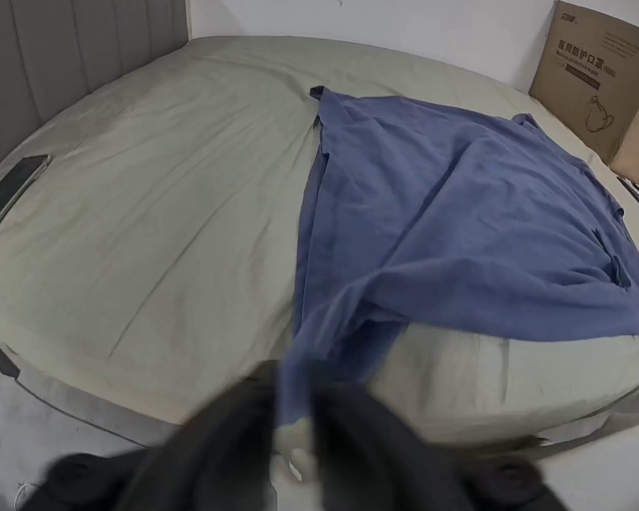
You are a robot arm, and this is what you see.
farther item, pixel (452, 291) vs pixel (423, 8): pixel (423, 8)
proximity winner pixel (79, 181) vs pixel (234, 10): pixel (79, 181)
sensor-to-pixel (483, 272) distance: 196 mm
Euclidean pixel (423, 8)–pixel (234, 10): 729 mm
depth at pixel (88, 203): 228 mm
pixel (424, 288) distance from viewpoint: 189 mm
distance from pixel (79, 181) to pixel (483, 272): 414 mm
